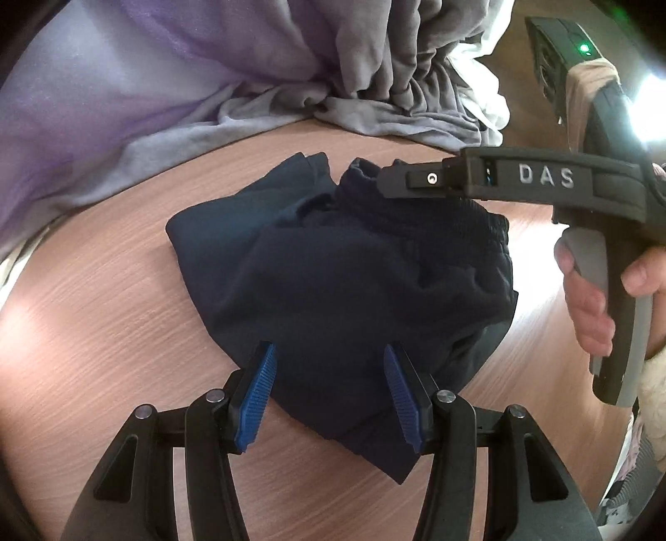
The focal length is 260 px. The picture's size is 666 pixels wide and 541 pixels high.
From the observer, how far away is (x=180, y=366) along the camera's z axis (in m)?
0.13

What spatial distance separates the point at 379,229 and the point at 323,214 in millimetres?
42

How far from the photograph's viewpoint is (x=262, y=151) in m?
0.25

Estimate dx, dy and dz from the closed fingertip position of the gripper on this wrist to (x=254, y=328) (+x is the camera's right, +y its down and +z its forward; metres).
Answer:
(-0.040, -0.009, 0.000)

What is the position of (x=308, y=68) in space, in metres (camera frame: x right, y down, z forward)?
(-0.028, -0.265, 0.246)

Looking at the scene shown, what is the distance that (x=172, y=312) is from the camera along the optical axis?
0.14 m

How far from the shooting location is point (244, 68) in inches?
8.70

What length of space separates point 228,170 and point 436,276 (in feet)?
0.70

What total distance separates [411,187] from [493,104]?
1.216ft

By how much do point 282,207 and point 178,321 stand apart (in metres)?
0.10

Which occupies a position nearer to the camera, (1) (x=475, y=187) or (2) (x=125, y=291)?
(1) (x=475, y=187)

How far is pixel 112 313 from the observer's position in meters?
0.14

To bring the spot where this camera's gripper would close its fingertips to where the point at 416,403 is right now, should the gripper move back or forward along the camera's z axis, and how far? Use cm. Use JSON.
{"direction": "back", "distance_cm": 5.9}

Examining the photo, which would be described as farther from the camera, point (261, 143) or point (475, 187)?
point (261, 143)

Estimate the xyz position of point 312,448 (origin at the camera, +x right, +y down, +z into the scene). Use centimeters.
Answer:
(-1.0, 8.9, 11.5)

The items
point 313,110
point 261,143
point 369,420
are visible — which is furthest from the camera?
point 313,110

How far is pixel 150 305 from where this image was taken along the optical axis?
144 mm

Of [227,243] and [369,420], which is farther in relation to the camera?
[227,243]

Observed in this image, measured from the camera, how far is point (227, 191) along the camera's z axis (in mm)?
211

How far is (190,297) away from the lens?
15.2 centimetres

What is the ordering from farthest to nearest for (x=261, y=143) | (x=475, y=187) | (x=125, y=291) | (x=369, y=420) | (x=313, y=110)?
1. (x=313, y=110)
2. (x=261, y=143)
3. (x=125, y=291)
4. (x=369, y=420)
5. (x=475, y=187)

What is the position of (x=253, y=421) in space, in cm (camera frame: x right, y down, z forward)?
(-2.5, 4.6, 7.3)

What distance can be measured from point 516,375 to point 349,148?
0.937ft

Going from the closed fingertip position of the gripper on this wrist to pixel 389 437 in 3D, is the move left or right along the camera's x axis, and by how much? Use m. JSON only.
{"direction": "right", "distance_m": 0.029}

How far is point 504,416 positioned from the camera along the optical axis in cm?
6.1

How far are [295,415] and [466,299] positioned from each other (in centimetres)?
10.6

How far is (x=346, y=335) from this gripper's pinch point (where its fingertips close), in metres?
0.01
